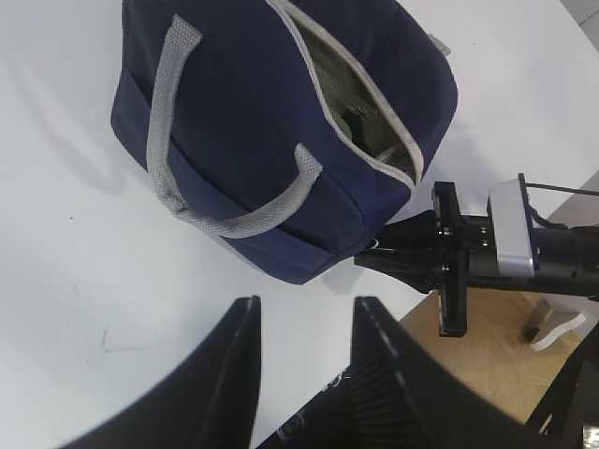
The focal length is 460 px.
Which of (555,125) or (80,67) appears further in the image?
(555,125)

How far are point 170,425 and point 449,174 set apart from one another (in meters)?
0.542

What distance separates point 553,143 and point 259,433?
528 mm

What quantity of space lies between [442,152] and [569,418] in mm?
348

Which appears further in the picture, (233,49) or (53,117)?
(53,117)

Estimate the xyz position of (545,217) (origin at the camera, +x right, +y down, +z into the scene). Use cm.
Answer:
(31.6, 1.0, 59.8)

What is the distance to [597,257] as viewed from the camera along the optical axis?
313mm

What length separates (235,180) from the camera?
0.319m

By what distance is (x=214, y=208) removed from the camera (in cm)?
35.2

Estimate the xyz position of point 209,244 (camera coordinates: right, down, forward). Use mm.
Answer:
(-87, 34, 442)

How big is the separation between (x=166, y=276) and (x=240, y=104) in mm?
209

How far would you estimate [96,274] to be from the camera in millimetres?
406

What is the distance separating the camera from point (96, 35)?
46.4cm

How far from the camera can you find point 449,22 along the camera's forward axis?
63.5 centimetres

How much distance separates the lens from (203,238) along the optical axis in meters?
0.442

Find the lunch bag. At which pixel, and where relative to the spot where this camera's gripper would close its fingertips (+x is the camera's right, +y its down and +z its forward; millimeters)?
(254, 112), offset (-30, -91, 158)

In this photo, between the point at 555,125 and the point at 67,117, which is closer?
the point at 67,117

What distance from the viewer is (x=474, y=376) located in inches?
54.88
